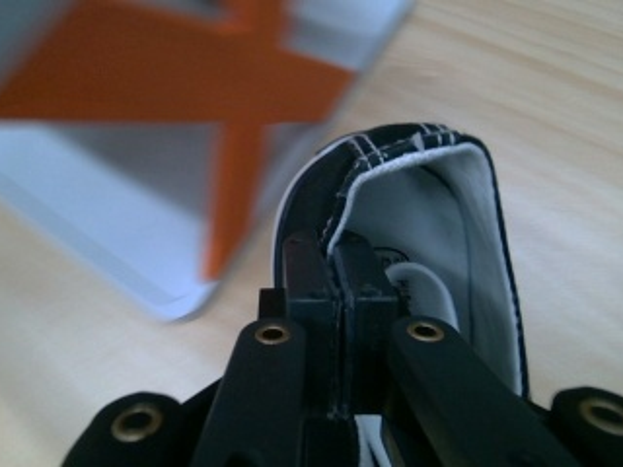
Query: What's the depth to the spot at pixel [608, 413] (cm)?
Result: 6.0 centimeters
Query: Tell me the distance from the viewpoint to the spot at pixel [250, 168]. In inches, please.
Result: 7.8 inches
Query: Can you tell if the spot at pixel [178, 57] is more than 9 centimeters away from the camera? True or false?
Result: true
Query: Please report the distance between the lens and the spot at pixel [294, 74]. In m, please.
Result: 0.193 meters
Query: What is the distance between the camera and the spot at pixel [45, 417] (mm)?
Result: 214 millimeters
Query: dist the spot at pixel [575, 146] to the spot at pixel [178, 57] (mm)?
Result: 208 millimeters
